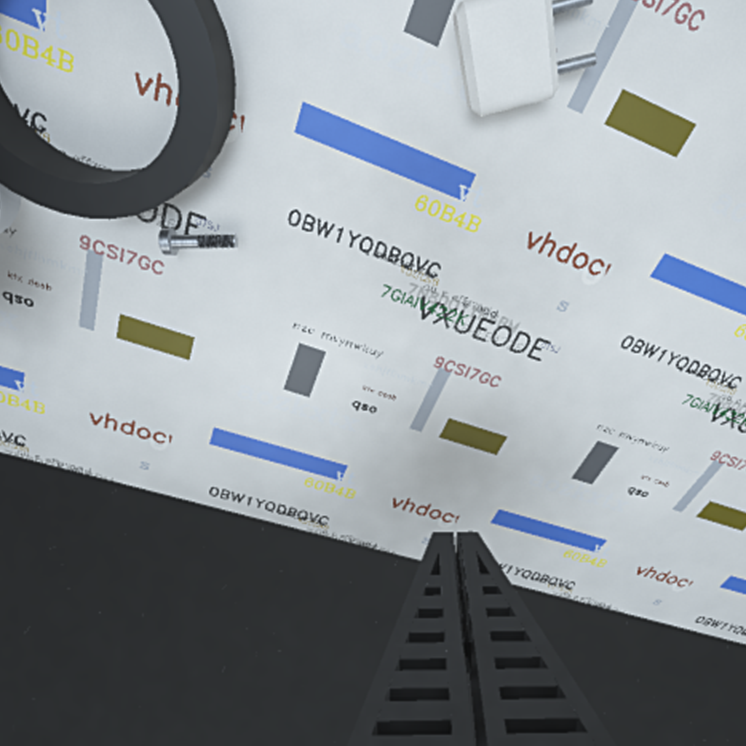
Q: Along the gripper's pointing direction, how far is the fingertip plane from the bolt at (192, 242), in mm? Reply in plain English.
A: In the pointing direction, the distance still to close between the jaws and the bolt at (192, 242) is 129 millimetres.
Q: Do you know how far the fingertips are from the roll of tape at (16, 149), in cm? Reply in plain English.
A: From the fingertips, the distance to the roll of tape at (16, 149) comes to 20.8 centimetres.
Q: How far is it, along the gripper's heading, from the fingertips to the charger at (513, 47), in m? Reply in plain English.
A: Counting only the direction the gripper points, the charger at (513, 47) is ahead of the jaw tips by 0.115 metres.
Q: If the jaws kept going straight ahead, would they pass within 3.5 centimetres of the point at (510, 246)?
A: No
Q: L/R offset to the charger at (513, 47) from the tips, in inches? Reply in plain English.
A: Measured sideways from the fingers, the position of the charger at (513, 47) is 1.0 inches right.
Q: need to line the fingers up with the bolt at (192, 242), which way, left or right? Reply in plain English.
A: Relative to the end effector, the bolt at (192, 242) falls on the left.
